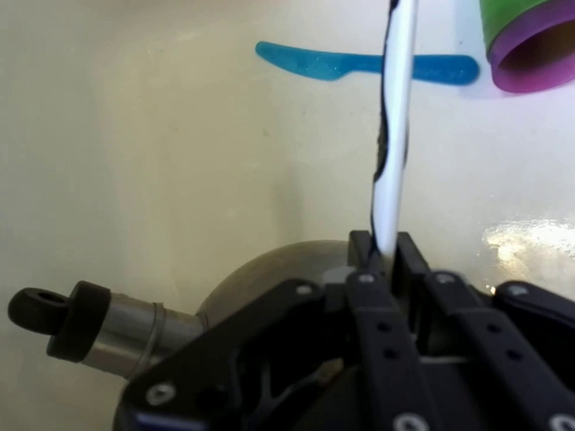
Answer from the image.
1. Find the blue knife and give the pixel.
<343, 63>
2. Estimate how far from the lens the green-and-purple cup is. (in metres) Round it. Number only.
0.26
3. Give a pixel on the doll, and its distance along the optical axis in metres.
Doll not found
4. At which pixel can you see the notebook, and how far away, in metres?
Not in this picture
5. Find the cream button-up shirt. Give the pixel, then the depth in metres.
Can't see any cream button-up shirt
